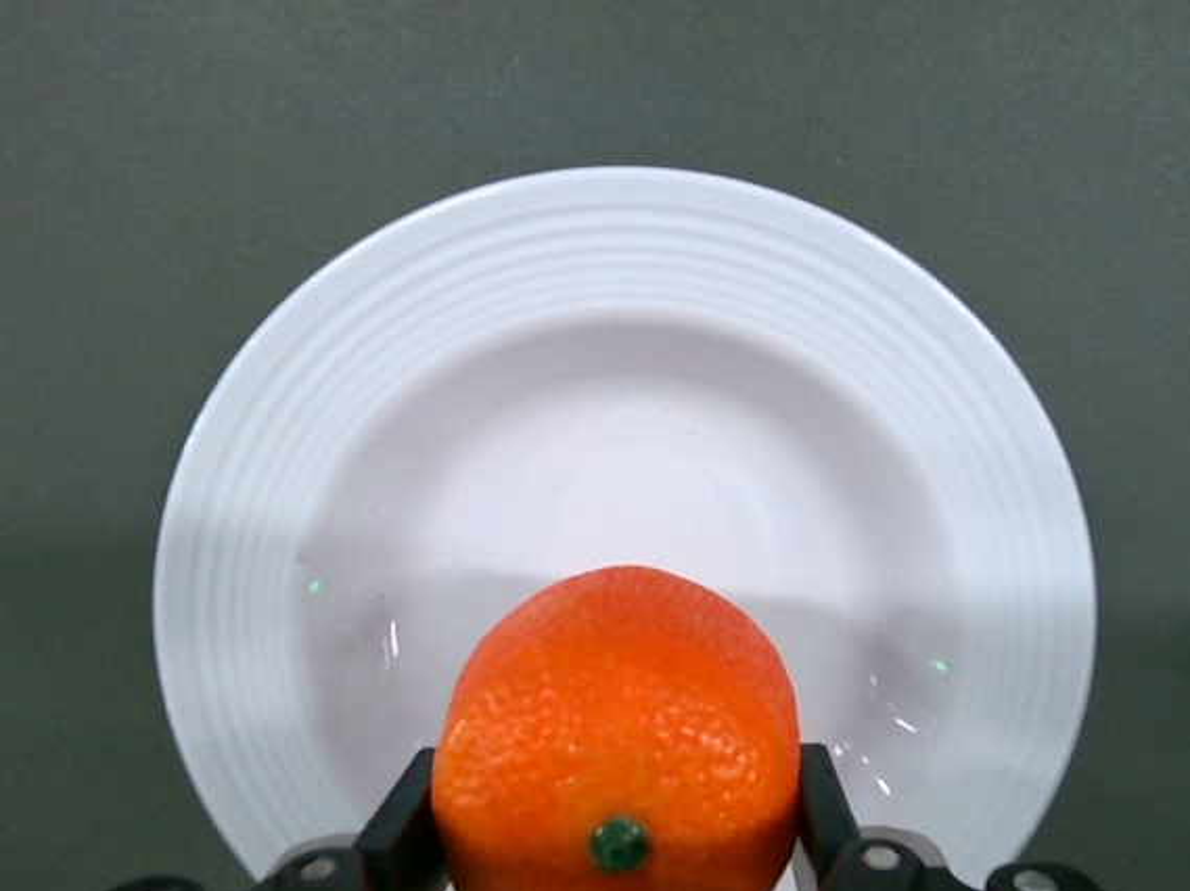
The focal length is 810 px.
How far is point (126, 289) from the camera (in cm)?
20.5
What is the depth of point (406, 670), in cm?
21.2
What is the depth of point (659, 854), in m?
0.12
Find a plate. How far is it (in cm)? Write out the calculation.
Pixel: (559, 375)
Edges: (164, 518), (1084, 529)
Size in the image = sqrt((1084 - 164)**2 + (529 - 518)**2) = 920 px
Actual size ~ 21.3 cm
Distance from the camera = focal length * actual size / size in the image = 810 * 21.3 / 920 = 18.8 cm
